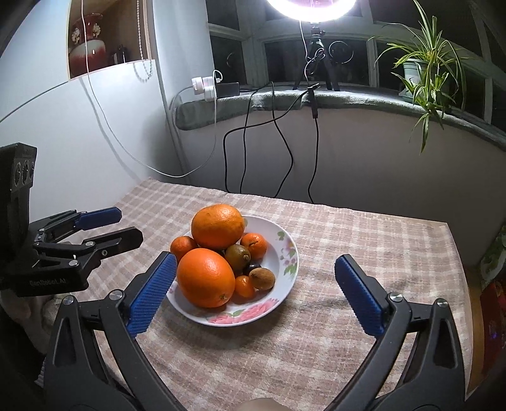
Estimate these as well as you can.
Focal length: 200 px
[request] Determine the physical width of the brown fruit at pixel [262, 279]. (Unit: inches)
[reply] 1 in
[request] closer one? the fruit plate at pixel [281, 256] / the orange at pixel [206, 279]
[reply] the orange
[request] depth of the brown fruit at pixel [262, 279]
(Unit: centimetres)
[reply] 20 cm
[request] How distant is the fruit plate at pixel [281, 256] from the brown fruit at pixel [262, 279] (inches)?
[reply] 2 in
